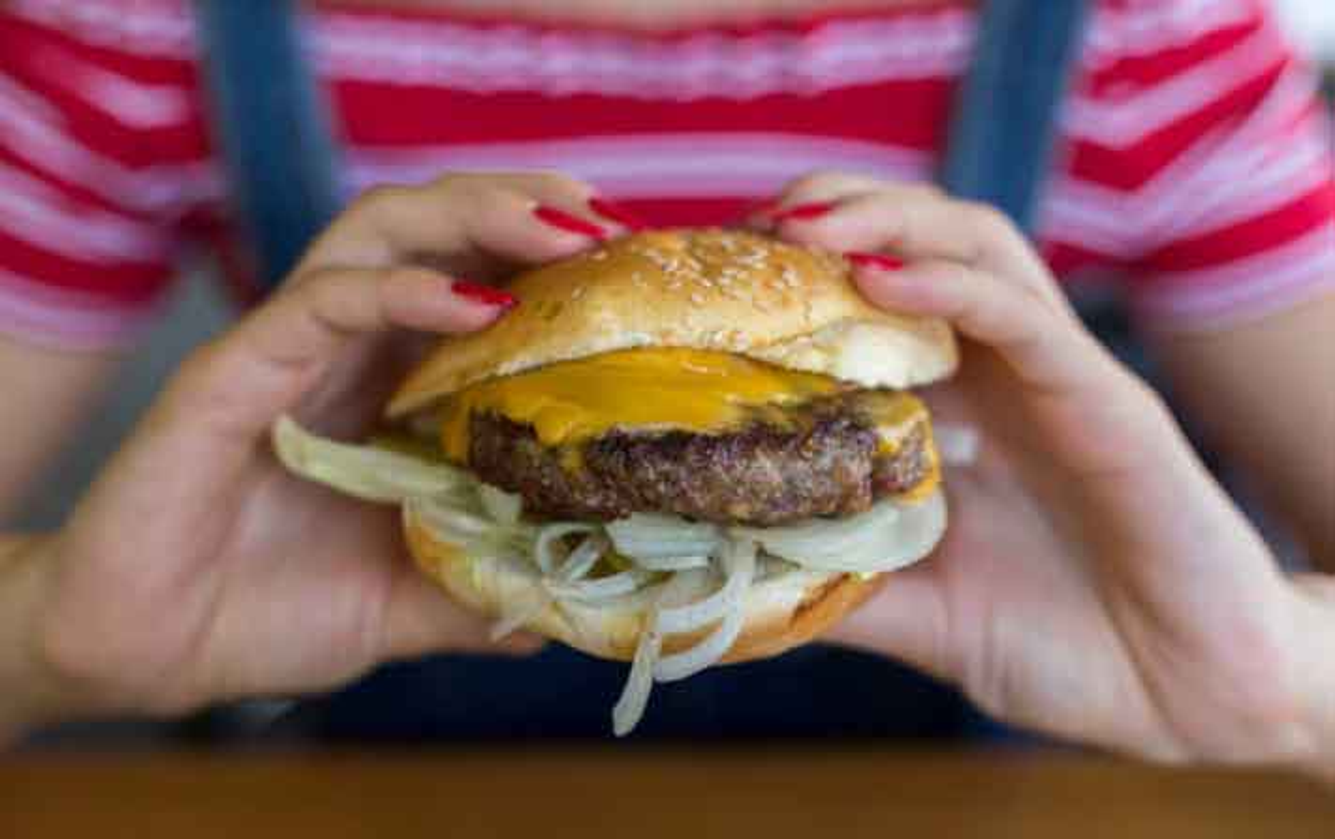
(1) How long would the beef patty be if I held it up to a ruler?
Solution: around 8.9 cm
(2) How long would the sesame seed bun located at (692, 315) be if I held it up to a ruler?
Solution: around 10.9 cm
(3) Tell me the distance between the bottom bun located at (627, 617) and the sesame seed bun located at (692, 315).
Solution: around 6.1 cm
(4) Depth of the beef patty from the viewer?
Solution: around 40.6 cm
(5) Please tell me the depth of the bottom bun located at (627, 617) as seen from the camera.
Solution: around 41.1 cm
